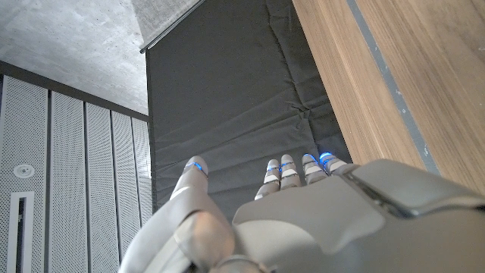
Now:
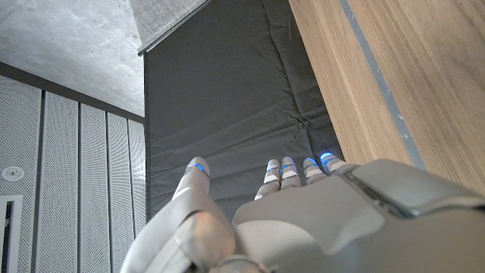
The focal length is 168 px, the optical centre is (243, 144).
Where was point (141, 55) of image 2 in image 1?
[143, 53]
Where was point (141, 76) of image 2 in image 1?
[143, 73]
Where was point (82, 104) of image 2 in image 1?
[88, 103]
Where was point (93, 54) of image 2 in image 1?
[96, 53]
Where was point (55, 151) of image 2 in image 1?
[63, 149]
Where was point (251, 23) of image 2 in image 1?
[252, 15]
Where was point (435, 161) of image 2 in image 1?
[431, 132]
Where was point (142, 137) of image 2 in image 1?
[145, 134]
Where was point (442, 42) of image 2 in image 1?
[435, 10]
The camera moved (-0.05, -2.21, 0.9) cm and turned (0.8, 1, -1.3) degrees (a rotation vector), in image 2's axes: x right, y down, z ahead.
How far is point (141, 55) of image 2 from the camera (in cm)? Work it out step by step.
Match in image 1: (143, 53)
Lens distortion: small, but non-square pixels can throw off triangulation
Depth by eye: about 113.3 cm
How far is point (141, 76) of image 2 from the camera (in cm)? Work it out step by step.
Match in image 1: (143, 73)
Lens distortion: small, but non-square pixels can throw off triangulation
Depth by eye: about 133.2 cm
